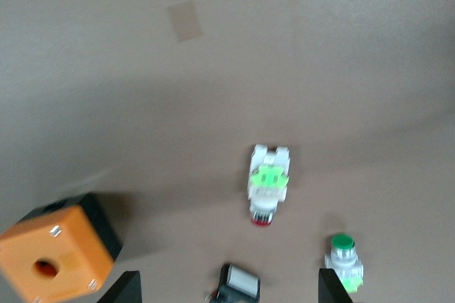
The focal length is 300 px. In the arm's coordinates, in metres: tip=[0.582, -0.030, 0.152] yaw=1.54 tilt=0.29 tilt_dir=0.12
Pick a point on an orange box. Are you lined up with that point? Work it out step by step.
Orange box: pixel (57, 251)
Where the gripper would land: (233, 166)
Offset right in the picture ≈ -0.158 m
Offset up in the picture ≈ -0.049 m
Picture right, in the arm's axes = (cos(yaw), sin(yaw)) = (cos(1.54), sin(1.54)) = (0.031, 1.000)
Picture up, in the arm's axes = (-sin(yaw), cos(yaw)) = (-1.000, 0.031)
Move = offset right · picture right + offset up · picture up = -0.158 · (0.031, 1.000) + (-0.049) · (-1.000, 0.031) = (0.044, -0.160) m
New position = tip + move = (0.582, -0.030) + (0.044, -0.160) = (0.626, -0.190) m
Length of the move = √(0.044² + (-0.160)²) = 0.166 m
Lined up (within 0.02 m)? 0.166 ≥ 0.02, so no
